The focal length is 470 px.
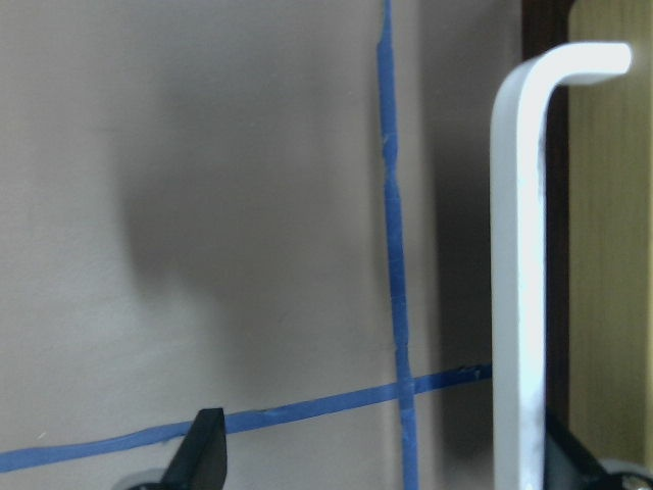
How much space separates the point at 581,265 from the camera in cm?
17.7

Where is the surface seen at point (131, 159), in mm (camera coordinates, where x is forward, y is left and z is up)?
(231, 98, 41)

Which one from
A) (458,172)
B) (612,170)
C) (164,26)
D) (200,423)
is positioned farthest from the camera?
(458,172)

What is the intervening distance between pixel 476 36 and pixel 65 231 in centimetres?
24.4

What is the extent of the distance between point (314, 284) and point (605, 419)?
147 millimetres

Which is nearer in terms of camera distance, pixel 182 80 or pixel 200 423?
pixel 200 423

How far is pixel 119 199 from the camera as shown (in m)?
0.231

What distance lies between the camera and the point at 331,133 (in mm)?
255

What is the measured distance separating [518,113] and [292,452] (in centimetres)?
21.2

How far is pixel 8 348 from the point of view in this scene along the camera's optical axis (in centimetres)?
22.4

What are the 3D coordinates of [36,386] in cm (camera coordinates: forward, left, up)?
(22.8, 14.3, -6.9)

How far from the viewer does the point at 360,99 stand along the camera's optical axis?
0.258 meters

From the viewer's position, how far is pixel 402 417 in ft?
0.925

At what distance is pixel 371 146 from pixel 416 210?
0.045 metres

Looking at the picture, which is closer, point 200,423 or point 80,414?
point 200,423

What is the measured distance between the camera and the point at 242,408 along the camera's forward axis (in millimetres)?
256

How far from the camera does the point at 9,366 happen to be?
0.225 m

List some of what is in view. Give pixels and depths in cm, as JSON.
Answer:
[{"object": "white handle", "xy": [519, 277], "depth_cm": 15.2}]
